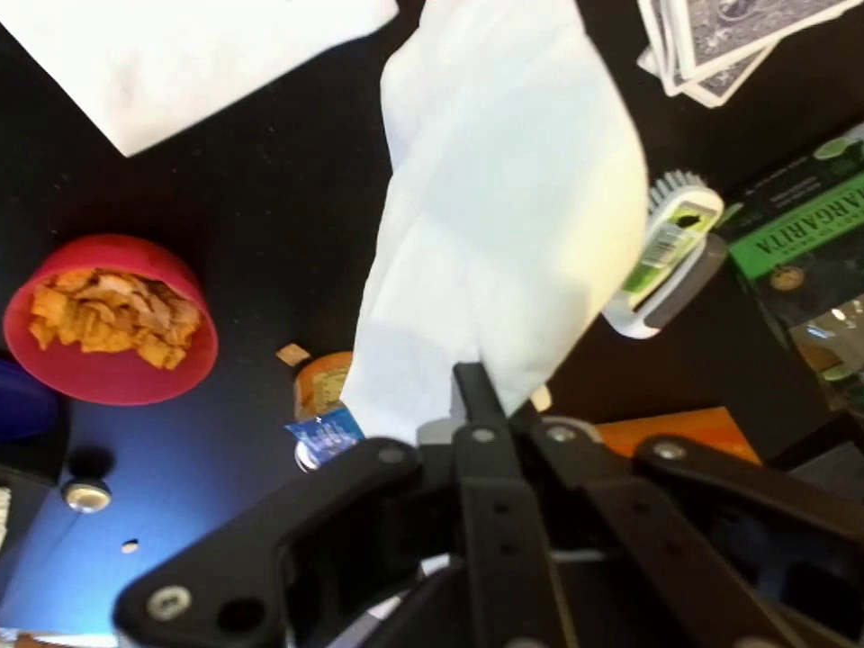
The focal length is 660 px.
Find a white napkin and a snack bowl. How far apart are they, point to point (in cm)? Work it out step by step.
White napkin: at (510, 235), depth ≈ 15.8 cm
Snack bowl: at (110, 379), depth ≈ 44.1 cm
Difference in the image plane ≈ 21.4 cm
Depth difference = 44.1 − 15.8 = 28.3 cm
Straight-line distance = √(difference in the image plane² + depth difference²) = √(21.4² + 28.3²) = 35.5 cm
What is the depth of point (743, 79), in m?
0.375
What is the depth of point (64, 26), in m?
0.314
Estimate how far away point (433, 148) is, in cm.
17.4
